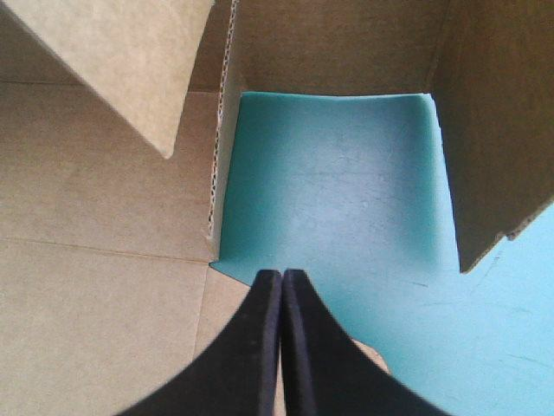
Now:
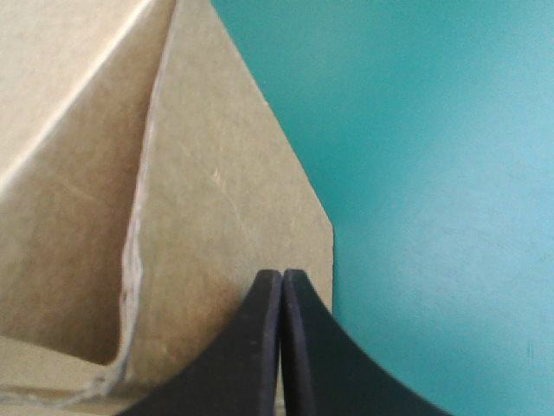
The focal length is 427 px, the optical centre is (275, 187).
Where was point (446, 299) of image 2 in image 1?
[369, 145]
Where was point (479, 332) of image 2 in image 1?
[403, 167]
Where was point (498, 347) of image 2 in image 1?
[421, 175]
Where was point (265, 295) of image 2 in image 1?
on the gripper
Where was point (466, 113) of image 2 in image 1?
out of view
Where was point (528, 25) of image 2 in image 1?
out of view
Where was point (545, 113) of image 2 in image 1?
out of view
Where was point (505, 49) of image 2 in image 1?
out of view
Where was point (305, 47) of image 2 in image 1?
out of view
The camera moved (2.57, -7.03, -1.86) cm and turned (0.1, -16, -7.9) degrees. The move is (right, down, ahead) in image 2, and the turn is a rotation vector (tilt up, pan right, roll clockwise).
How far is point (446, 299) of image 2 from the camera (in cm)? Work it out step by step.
Same point in image 1: (369, 145)
Lens distortion: small
Without the rotation = (369, 145) rotated by (-0.1, 16, 7.9) degrees = (511, 165)
Parallax in y = 165 − 299 = -134 px
Pixels from centre = 165 − 187 = -22 px
Depth = (focal length × move down − pixels from centre × move ahead) ÷ parallax = (427 × (-7.03) − (-22) × (-1.86)) ÷ (-134) = (-3001.81 − 40.92) ÷ (-134) = -3042.73 ÷ (-134) = 22.7 cm
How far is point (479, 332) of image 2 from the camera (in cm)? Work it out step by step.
Same point in image 1: (403, 167)
Lens distortion: small
Without the rotation = (403, 167) rotated by (-0.1, 16, 7.9) degrees = (550, 194)
Parallax in y = 194 − 332 = -138 px
Pixels from centre = 194 − 187 = 7 px
Depth = (focal length × move down − pixels from centre × move ahead) ÷ parallax = (427 × (-7.03) − 7 × (-1.86)) ÷ (-138) = (-3001.81 − (-13.02)) ÷ (-138) = -2988.79 ÷ (-138) = 21.7 cm
